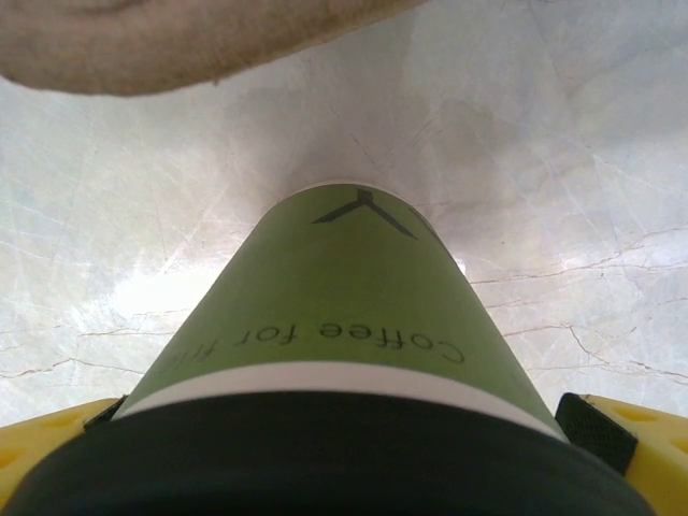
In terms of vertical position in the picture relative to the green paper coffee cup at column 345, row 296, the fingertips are further down.
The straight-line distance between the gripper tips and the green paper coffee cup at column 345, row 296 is 3.5 centimeters.
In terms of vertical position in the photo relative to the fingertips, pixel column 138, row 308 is further up.
